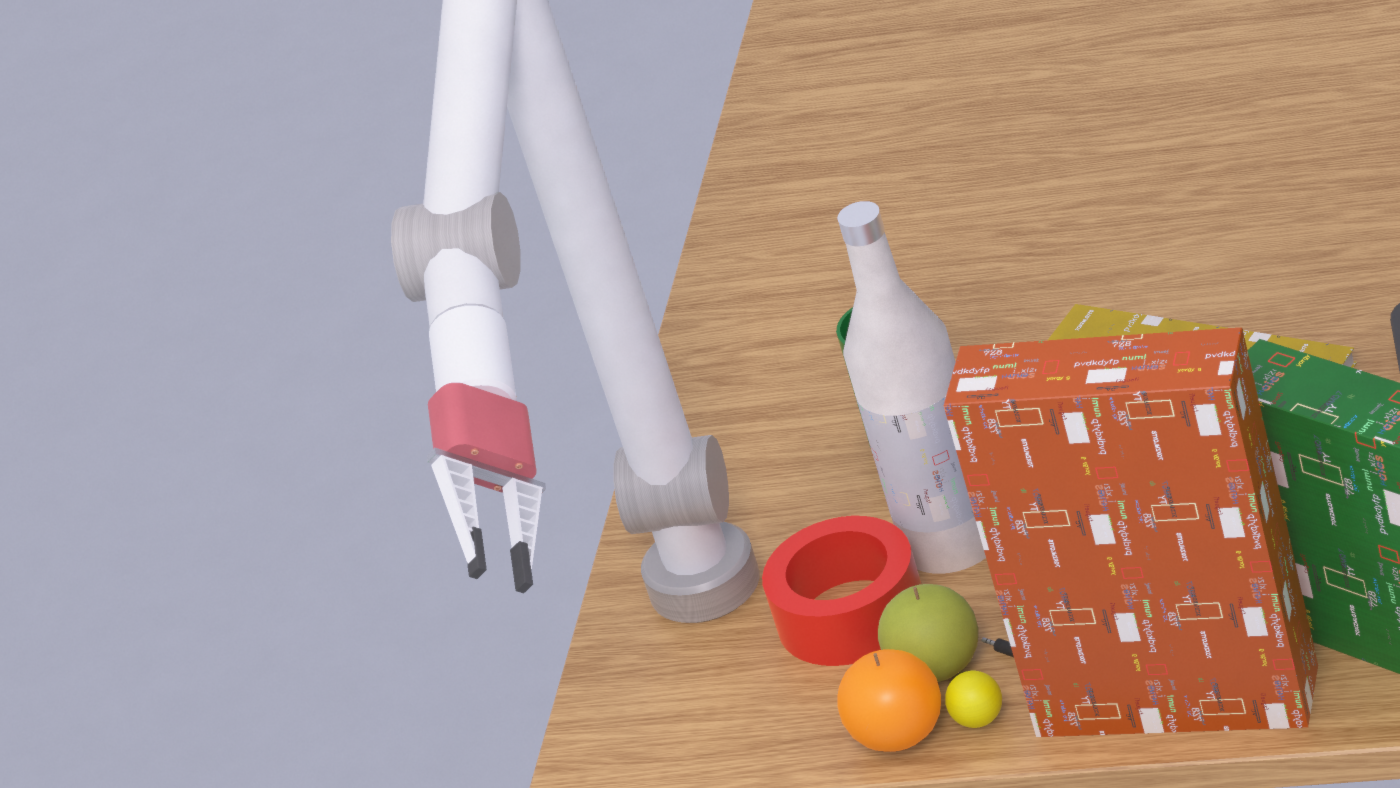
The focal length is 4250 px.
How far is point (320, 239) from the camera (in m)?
5.433
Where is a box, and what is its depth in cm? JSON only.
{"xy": [1134, 532], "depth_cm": 281.4}
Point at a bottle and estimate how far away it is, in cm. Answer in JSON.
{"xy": [906, 400], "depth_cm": 302.5}
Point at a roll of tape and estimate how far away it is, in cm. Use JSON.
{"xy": [827, 568], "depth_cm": 313.0}
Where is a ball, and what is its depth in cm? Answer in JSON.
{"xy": [973, 699], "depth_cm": 295.2}
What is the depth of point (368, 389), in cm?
513.9
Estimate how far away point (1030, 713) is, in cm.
294.0
